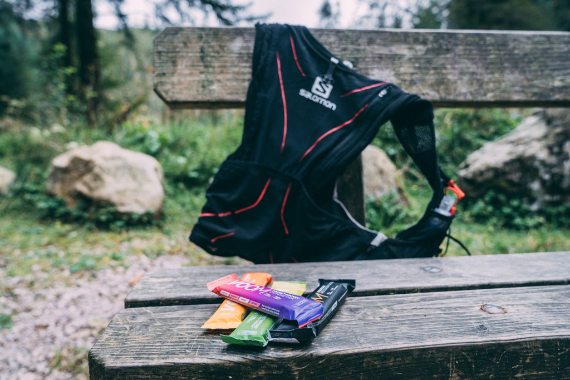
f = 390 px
- Before the grasp: does the black energy bar wrapper at (330,307) fit within a 2 in grip aperture?
(A) No
(B) Yes
- B
- The large rock at (108,177) length?
(A) 96 in
(B) 21 in
(C) 45 in
(D) 10 in
- B
- Length of the purple energy bar wrapper at (267,300) (longest side)?
(A) 3 in
(B) 6 in
- B
